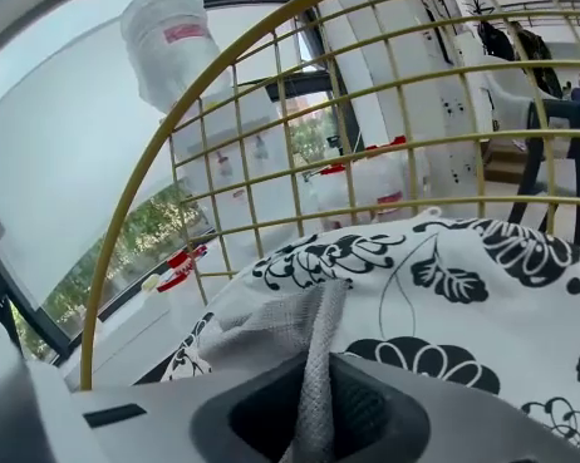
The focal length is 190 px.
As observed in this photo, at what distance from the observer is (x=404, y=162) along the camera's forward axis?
96.5cm

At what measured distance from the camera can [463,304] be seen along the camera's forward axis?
67 mm

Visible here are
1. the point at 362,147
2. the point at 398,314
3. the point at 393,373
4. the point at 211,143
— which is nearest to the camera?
the point at 393,373

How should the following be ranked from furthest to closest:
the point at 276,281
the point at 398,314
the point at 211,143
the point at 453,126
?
the point at 453,126 → the point at 211,143 → the point at 276,281 → the point at 398,314

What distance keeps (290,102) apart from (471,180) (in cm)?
145.1

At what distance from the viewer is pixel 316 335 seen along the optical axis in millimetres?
93

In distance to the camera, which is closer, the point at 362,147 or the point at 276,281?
the point at 276,281

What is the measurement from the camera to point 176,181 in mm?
182

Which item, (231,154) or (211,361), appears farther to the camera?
(231,154)

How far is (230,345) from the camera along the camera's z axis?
0.125 meters

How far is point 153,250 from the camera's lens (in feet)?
3.457

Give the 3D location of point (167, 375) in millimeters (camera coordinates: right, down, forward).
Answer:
(-128, 136, 143)

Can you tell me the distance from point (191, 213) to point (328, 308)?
4.028ft

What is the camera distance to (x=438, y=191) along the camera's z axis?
3.349ft

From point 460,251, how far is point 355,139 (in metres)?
1.617

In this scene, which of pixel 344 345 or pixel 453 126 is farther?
pixel 453 126

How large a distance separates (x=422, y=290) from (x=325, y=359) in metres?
0.063

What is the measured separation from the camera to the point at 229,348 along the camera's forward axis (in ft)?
0.413

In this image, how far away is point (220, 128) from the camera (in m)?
0.466

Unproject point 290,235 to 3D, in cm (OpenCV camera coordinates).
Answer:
(0.1, 1.1, 59.5)

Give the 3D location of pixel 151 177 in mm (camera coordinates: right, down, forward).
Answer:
(-777, -319, 972)

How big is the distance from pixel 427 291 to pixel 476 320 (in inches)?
1.20
